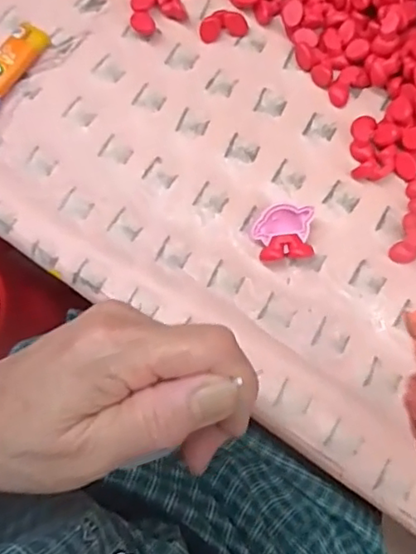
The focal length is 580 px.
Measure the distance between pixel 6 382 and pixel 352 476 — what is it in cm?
18.9

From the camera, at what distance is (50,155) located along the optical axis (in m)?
0.38

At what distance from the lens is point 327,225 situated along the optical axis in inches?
13.64

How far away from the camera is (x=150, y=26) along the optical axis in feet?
1.28

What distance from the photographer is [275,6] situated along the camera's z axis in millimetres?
385

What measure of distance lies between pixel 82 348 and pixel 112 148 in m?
0.19

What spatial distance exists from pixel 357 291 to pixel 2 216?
0.738 feet

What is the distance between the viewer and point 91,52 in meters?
0.40

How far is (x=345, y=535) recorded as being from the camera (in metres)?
0.42

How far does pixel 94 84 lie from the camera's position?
39.1cm

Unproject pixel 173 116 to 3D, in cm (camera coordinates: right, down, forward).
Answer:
(-2.0, -10.4, 37.7)

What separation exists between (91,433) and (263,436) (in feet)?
0.65

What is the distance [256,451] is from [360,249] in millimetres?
159

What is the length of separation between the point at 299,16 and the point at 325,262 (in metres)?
0.16

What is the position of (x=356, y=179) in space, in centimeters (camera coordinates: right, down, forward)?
(9.3, -6.1, 34.8)

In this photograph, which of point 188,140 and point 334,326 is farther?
point 188,140

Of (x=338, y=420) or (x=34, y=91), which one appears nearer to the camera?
(x=338, y=420)

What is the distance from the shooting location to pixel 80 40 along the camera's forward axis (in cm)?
40.0

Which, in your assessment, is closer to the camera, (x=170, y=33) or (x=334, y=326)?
(x=334, y=326)

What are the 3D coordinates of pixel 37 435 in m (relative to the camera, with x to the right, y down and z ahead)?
(-0.060, 0.057, 0.220)

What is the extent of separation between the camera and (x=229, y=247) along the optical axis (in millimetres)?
348
